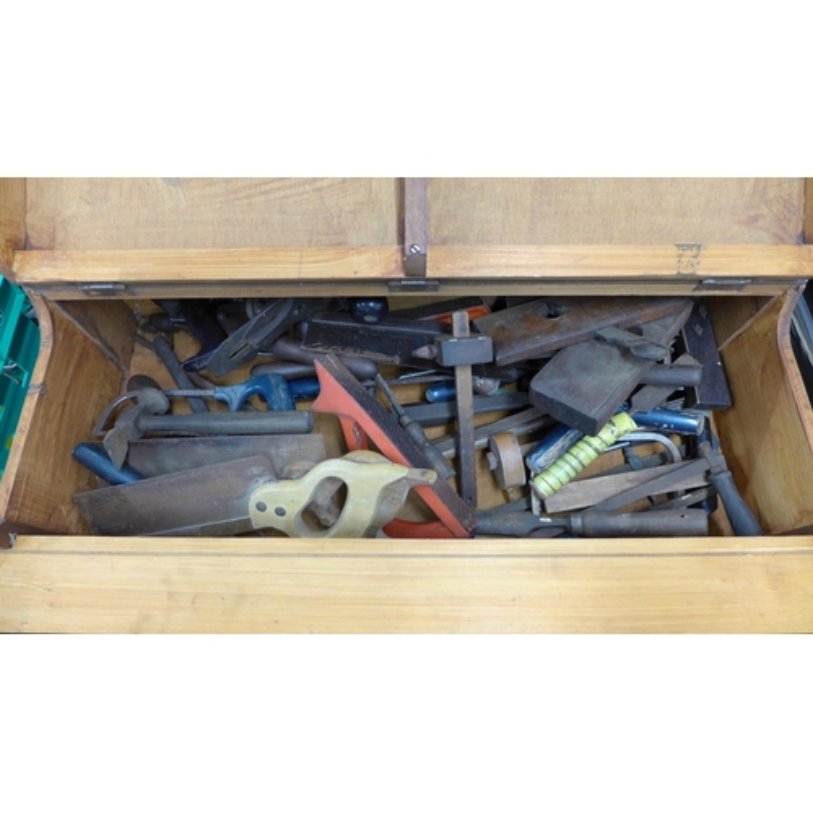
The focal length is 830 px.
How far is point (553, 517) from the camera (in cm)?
93.9
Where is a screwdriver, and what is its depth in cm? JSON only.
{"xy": [417, 433], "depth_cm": 94.1}
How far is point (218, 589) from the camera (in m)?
0.75
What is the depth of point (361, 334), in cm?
96.7
